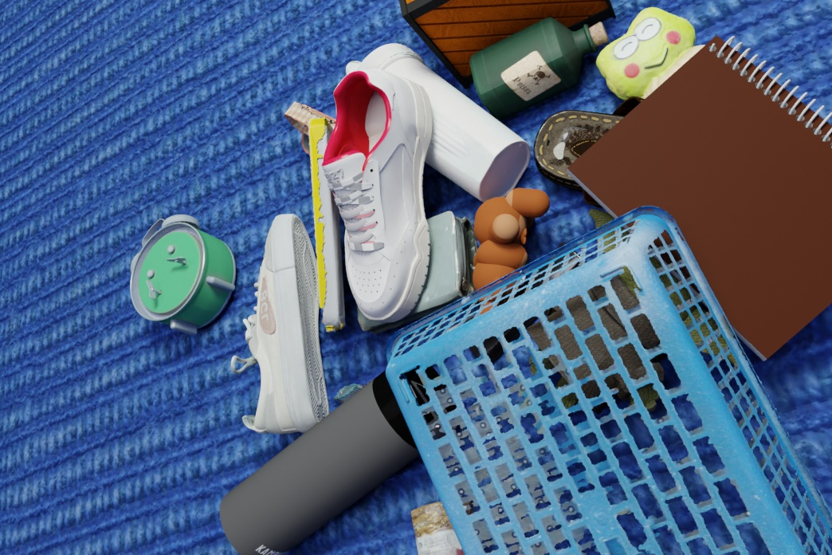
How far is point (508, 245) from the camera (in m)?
0.646
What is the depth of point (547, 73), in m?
0.699
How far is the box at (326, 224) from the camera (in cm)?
75.1
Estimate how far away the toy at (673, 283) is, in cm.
61.0
